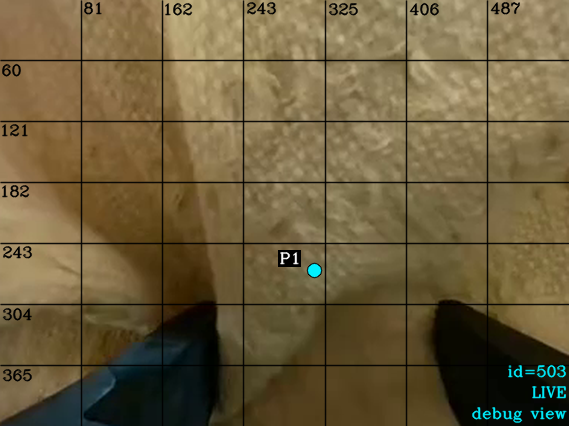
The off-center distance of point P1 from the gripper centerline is 0.6 centimetres to the left.
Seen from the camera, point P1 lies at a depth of 9.1 centimetres.
